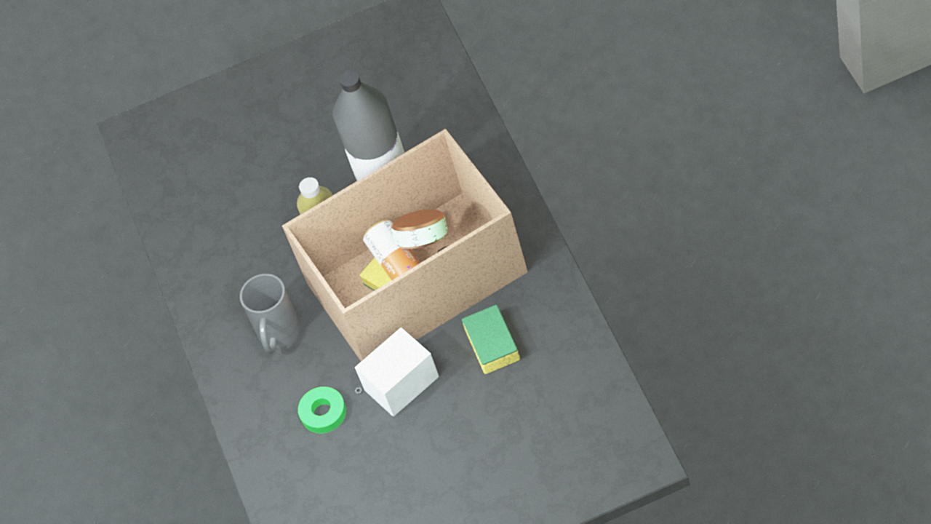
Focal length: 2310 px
Query: Find the distance between the box near <397, 372> and the mug near <270, 311>. (in m) Number only.
Result: 0.23
Query: Estimate the distance between the camera and the mug near <270, 311>. (in m) Number only.
Result: 3.60
Query: Give the depth of the box near <397, 372> relative to the camera. (in m) Number only.
Result: 3.53
Query: How far away does the can near <419, 228> sit from the point where this was shot? (in m) Number only.
Result: 3.57
